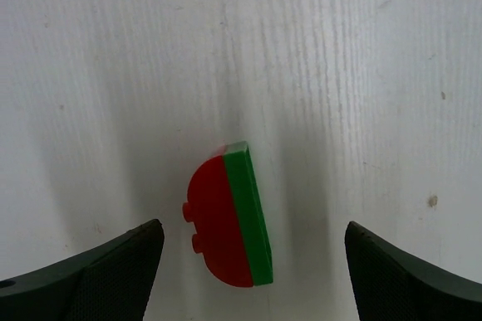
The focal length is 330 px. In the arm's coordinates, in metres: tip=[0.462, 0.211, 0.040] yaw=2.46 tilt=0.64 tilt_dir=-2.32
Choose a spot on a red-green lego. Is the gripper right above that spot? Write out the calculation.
Red-green lego: at (229, 216)
Going straight down, the gripper lands at: (252, 228)
Error right in the image ≈ -0.011 m
Error up in the image ≈ 0.008 m
Image right, in the arm's axes = (cos(yaw), sin(yaw)) = (cos(2.46), sin(2.46)) = (-0.777, 0.630)
Image up, in the arm's axes = (-sin(yaw), cos(yaw)) = (-0.630, -0.777)
Move = error right · image right + error up · image up = -0.011 · (-0.777, 0.630) + 0.008 · (-0.630, -0.777) = (0.004, -0.013) m
New position = tip + move = (0.462, 0.211) + (0.004, -0.013) = (0.466, 0.198) m
Distance to move = √(0.004² + (-0.013)²) = 0.014 m
Lined up (within 0.02 m)? 0.014 < 0.02, so yes
